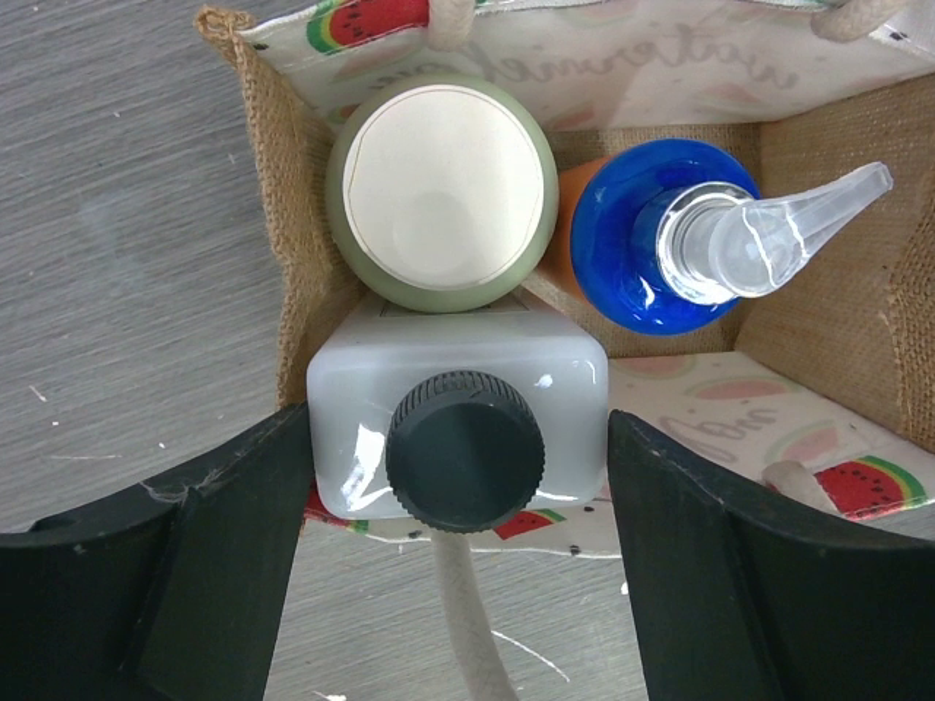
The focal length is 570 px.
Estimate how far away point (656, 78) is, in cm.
22.0
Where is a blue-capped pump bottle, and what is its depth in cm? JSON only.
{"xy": [672, 241], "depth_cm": 13.2}
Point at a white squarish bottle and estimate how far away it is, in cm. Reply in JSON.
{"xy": [460, 440], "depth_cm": 12.2}
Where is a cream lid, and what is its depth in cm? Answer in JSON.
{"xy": [440, 197], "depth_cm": 13.3}
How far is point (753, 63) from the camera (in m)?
0.198
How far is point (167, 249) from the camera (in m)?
0.285
